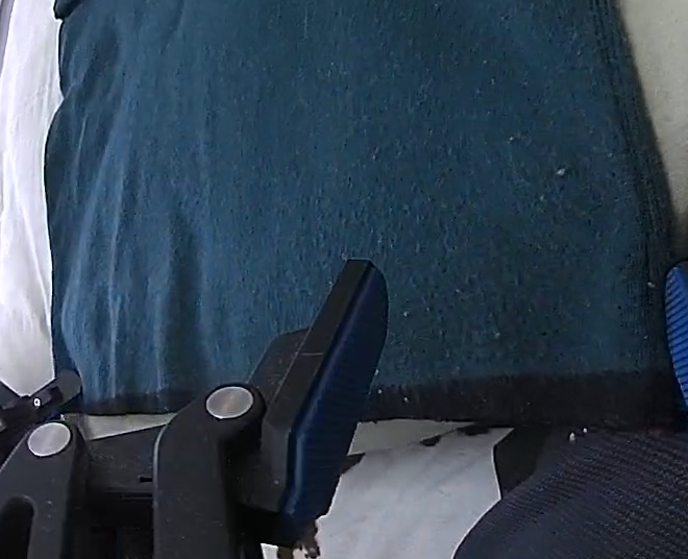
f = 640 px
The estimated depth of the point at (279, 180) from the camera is 27 cm.
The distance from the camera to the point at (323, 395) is 9 cm.
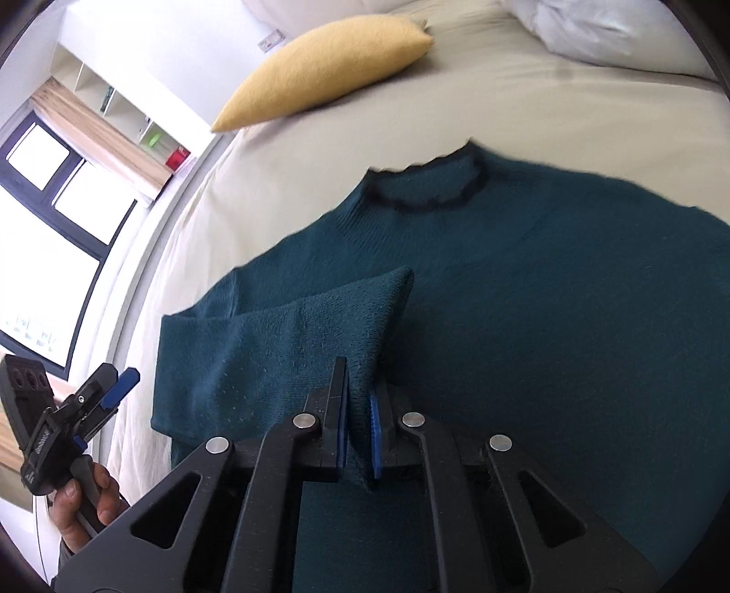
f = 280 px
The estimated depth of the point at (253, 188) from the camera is 33 cm.
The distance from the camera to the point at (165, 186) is 175 cm.
